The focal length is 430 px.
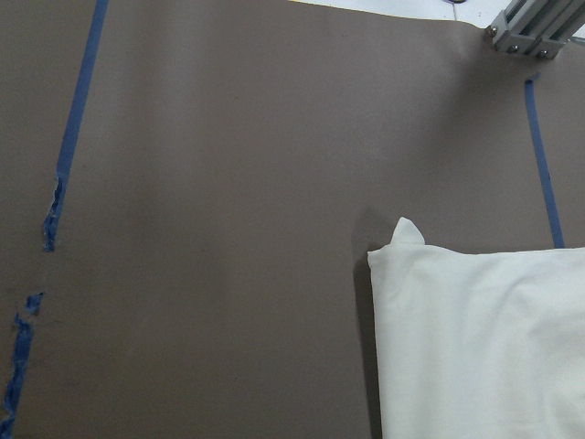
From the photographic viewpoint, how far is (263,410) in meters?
0.275

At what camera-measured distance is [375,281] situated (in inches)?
12.38

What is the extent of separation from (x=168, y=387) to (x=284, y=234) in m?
0.130

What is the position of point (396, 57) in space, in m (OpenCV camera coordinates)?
(0.097, -0.154, 0.399)

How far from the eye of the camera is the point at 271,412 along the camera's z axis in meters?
0.275

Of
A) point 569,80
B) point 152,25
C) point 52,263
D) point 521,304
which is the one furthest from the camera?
point 569,80

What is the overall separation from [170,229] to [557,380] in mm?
305

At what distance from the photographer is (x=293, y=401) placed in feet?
0.918

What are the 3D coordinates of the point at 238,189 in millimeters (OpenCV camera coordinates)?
(-42, -25, 326)

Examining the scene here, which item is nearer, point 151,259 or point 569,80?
point 151,259

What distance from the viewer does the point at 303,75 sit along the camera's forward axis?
37.3cm

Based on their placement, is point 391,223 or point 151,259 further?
point 391,223

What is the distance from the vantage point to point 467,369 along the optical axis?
1.003ft

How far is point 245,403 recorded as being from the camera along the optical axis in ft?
0.901

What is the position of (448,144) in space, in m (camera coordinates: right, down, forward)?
(0.137, -0.069, 0.374)

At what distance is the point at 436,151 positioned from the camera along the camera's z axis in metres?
0.369

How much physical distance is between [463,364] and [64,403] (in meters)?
0.267

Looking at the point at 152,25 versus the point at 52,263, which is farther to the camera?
the point at 152,25

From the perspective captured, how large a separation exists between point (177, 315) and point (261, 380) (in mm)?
71

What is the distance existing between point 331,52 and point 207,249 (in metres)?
0.215

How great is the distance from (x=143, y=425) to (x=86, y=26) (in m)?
0.314

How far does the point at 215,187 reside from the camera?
0.323 m

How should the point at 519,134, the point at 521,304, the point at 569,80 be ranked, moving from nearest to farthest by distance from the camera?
the point at 521,304 → the point at 519,134 → the point at 569,80
